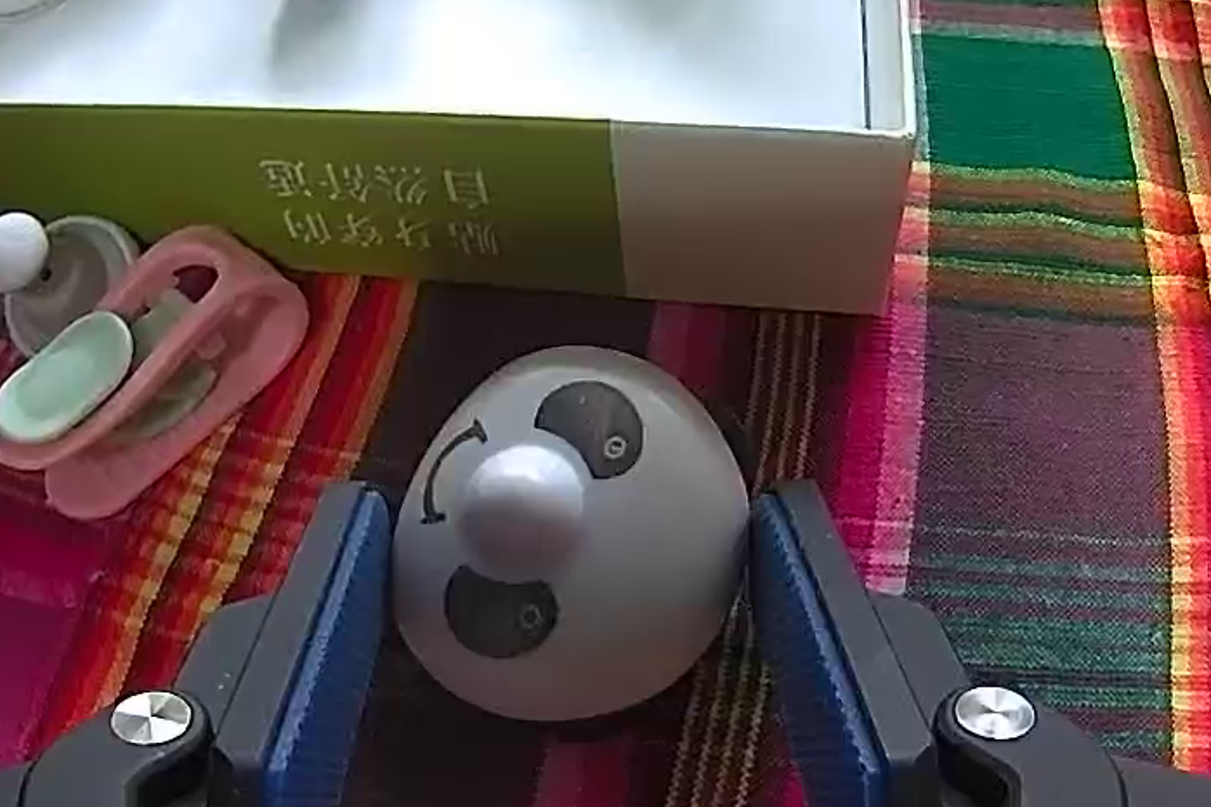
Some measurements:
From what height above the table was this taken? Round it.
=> 13 cm.
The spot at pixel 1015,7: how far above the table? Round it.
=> 0 cm.
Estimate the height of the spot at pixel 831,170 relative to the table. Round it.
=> 3 cm.
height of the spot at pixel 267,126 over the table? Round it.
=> 4 cm.
